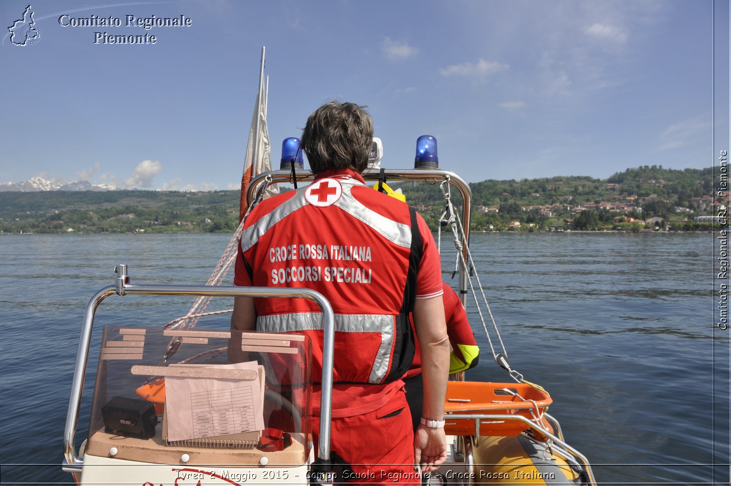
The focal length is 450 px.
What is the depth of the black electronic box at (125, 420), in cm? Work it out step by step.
Edges: (102, 416), (157, 416)
Actual size ≈ 15.6 cm
Apparent size = 157 − 102 = 55 px
Depth = focal length × actual size ÷ apparent size = 450 × 15.6 ÷ 55 = 127.6 cm
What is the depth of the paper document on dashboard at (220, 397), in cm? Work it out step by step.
Edges: (165, 402), (262, 402)
Actual size ≈ 26.8 cm
Apparent size = 262 − 165 = 97 px
Depth = focal length × actual size ÷ apparent size = 450 × 26.8 ÷ 97 = 124.3 cm
